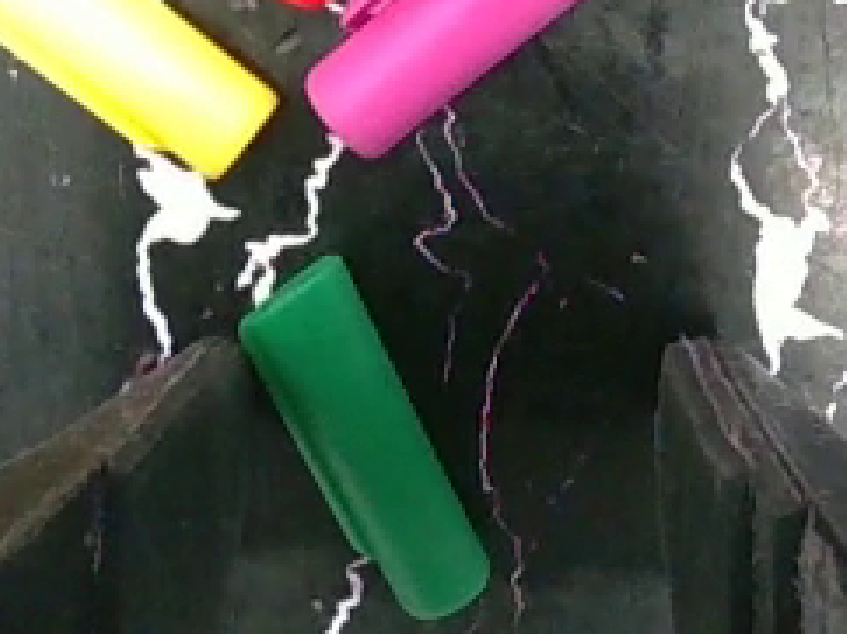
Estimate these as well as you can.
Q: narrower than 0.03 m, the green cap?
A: Yes.
